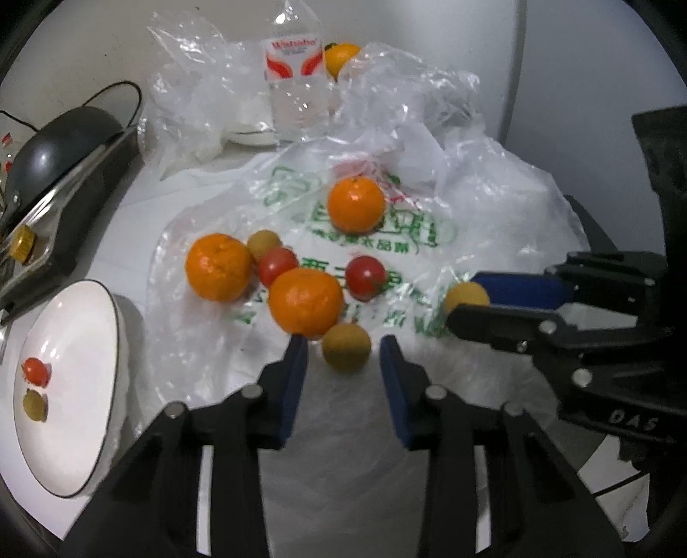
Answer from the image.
Pick the farther one: pixel (175, 134) or pixel (286, 389). Answer in a sentence.
My answer is pixel (175, 134).
which of pixel (367, 117) and pixel (411, 422) does the camera see from farther away
Tell me briefly.
Looks like pixel (367, 117).
Tell me which of pixel (250, 404) and pixel (460, 168) is more distant from the lens. Answer in a sentence.
It's pixel (460, 168).
Calculate the distance from pixel (367, 117) to pixel (250, 404). Roughly is fine. Tell me briefly.
Looks like 226 mm.
From where this photo was taken, how far away is pixel (368, 111)? Roughly is fine. Answer in a sentence.
It's 196 mm away.
Estimate the distance that separates pixel (460, 168) and pixel (368, 111). Roughly is fine. Tell me briefly.
approx 99 mm
